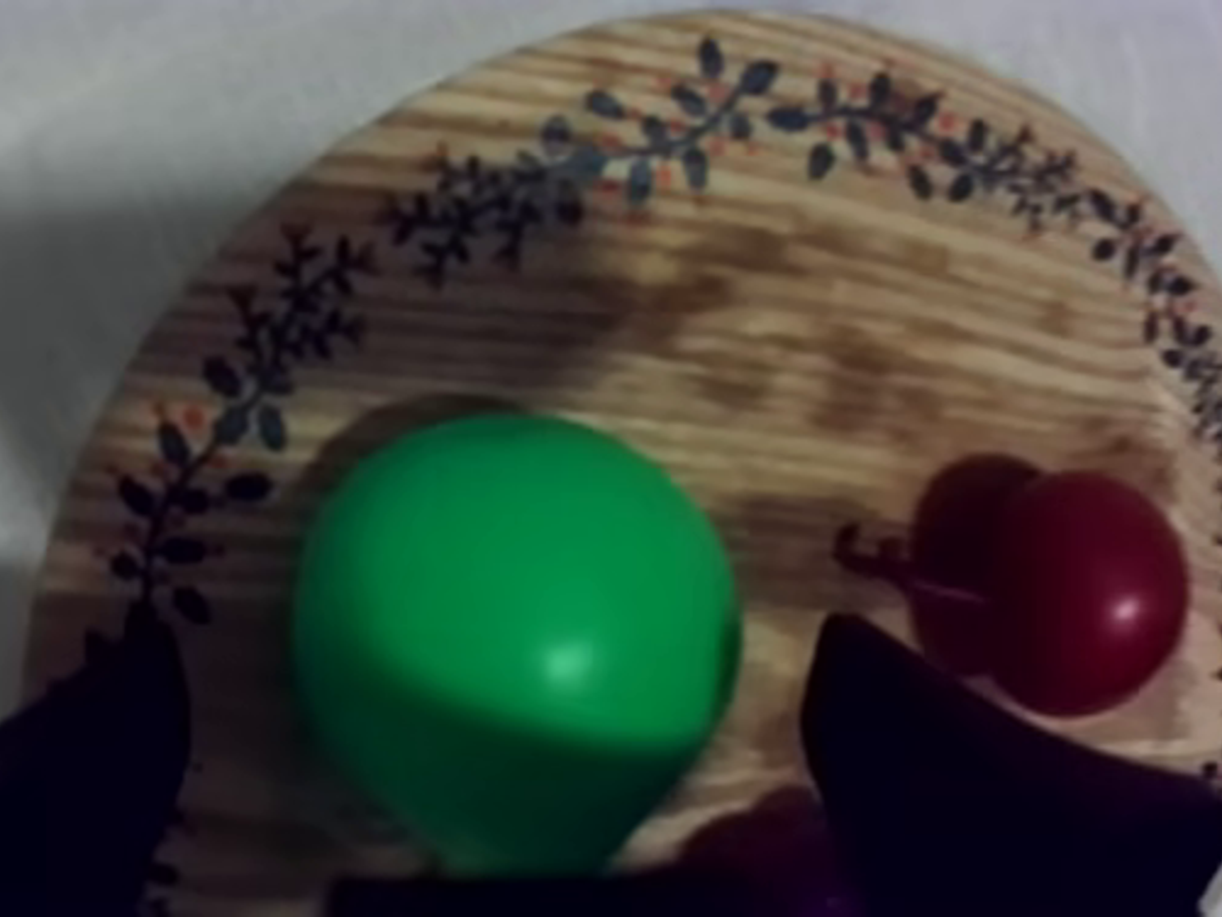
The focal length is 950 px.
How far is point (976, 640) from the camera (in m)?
0.165
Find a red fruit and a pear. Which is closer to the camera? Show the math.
Red fruit: pixel (1071, 586), depth ≈ 14.6 cm
Pear: pixel (510, 598), depth ≈ 11.8 cm
Depths: 11.8 < 14.6
Answer: pear
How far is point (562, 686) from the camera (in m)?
0.117
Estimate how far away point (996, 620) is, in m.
0.159
